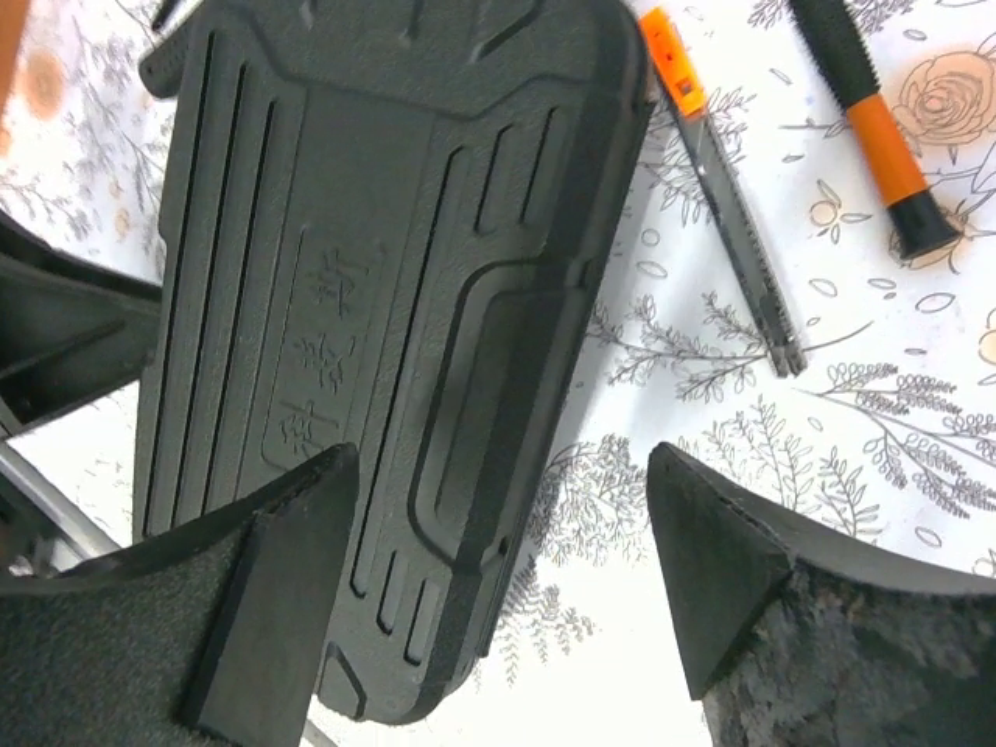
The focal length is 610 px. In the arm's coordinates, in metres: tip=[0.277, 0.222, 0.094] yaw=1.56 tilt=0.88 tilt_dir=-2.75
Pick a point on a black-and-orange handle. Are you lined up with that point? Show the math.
Black-and-orange handle: pixel (842, 50)
Going straight down, the gripper lands at: (604, 411)
Gap right in the image ≈ 0.075 m
Gap up in the image ≈ 0.113 m
Image right, in the arm's axes = (cos(yaw), sin(yaw)) = (cos(1.56), sin(1.56)) = (0.011, 1.000)
Image up, in the arm's axes = (-sin(yaw), cos(yaw)) = (-1.000, 0.011)
Move = gap right × image right + gap up × image up = 0.075 × (0.011, 1.000) + 0.113 × (-1.000, 0.011) = (-0.112, 0.076) m
Target = tip + move = (0.277, 0.222) + (-0.112, 0.076) = (0.165, 0.298) m
Distance to move = √((-0.112)² + 0.076²) = 0.135 m
Lined up (within 0.02 m)? 0.135 ≥ 0.02, so no
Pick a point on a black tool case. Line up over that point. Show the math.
Black tool case: pixel (399, 175)
Going straight down, the gripper lands at: (604, 411)
Gap right in the image ≈ -0.038 m
Gap up in the image ≈ 0.075 m
Image right, in the arm's axes = (cos(yaw), sin(yaw)) = (cos(1.56), sin(1.56)) = (0.011, 1.000)
Image up, in the arm's axes = (-sin(yaw), cos(yaw)) = (-1.000, 0.011)
Move = gap right × image right + gap up × image up = -0.038 × (0.011, 1.000) + 0.075 × (-1.000, 0.011) = (-0.075, -0.037) m
Target = tip + move = (0.277, 0.222) + (-0.075, -0.037) = (0.202, 0.185) m
Distance to move = √((-0.075)² + (-0.037)²) = 0.084 m
Lined up before the move (within 0.02 m)? 0.084 ≥ 0.02, so no
